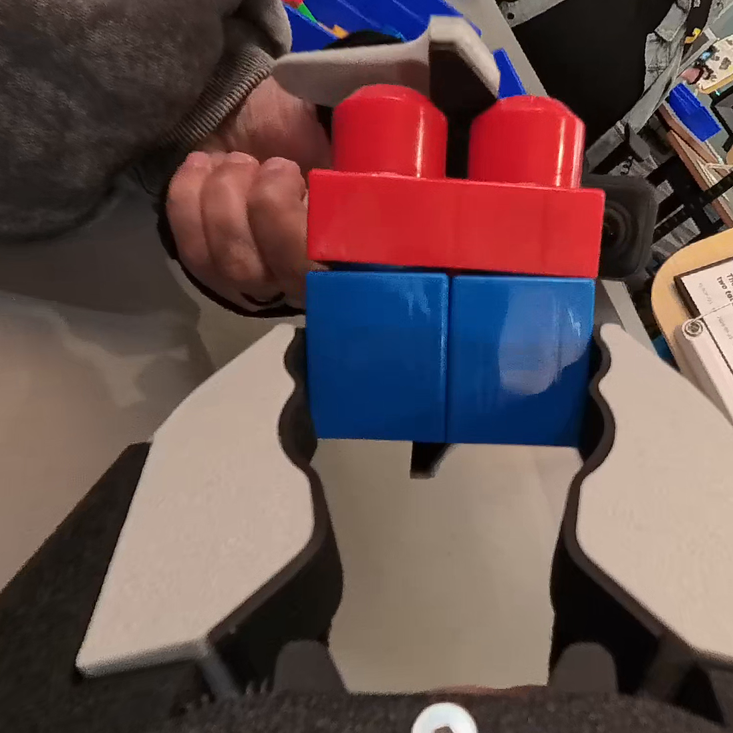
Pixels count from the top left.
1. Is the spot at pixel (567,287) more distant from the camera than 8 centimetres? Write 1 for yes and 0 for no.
1
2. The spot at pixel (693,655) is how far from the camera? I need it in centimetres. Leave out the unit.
5.5
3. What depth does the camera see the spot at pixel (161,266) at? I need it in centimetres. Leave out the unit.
29.9
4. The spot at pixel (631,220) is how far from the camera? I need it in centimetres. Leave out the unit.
21.8
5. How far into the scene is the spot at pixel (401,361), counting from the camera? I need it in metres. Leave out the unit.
0.118
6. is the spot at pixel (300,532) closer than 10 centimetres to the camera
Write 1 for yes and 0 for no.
1
